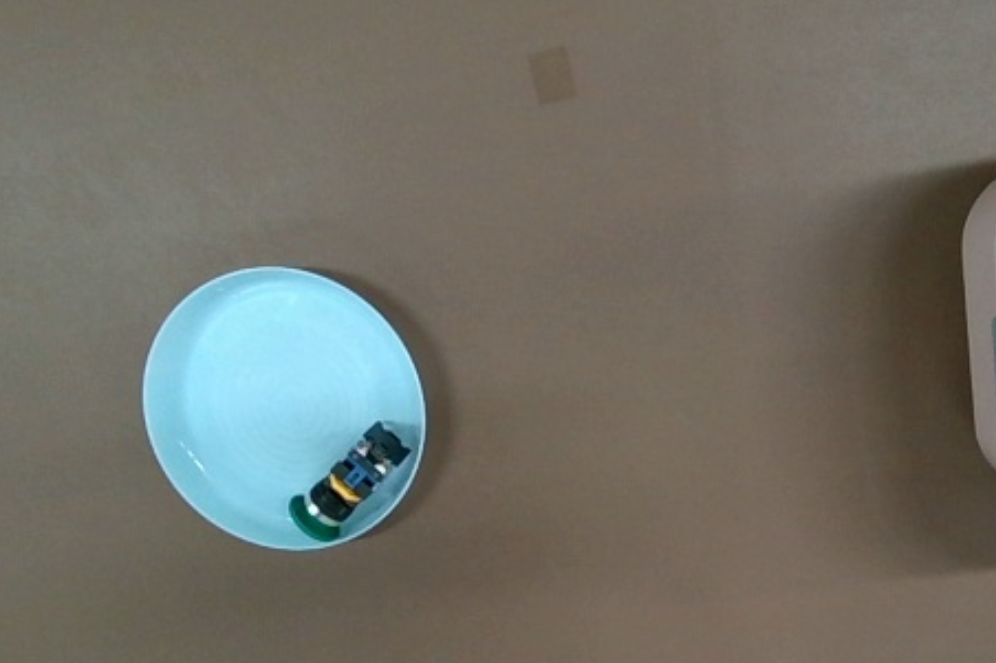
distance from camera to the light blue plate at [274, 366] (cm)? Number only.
55.8
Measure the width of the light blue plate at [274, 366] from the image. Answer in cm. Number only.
18.7
